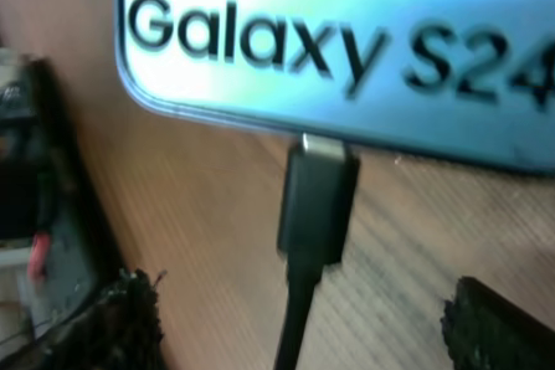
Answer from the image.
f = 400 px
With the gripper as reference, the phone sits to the right.
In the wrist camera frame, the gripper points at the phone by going up.
